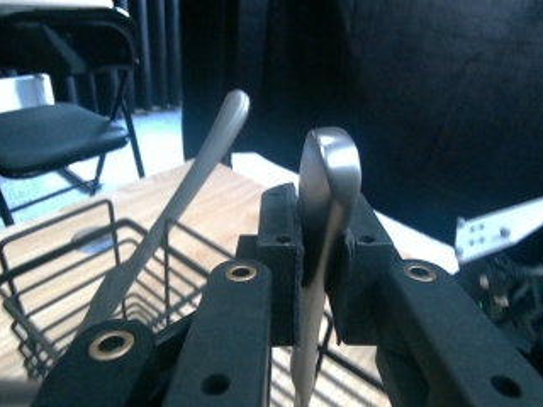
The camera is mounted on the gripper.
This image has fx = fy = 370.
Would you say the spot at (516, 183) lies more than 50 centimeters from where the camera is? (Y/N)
Y.
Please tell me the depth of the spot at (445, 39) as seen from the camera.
104.5 centimeters.
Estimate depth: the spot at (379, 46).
117.7 centimeters.
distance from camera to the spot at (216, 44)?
131.6 centimeters.
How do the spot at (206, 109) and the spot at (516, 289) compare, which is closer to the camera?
The spot at (516, 289).
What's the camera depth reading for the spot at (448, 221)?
117.7 centimeters.
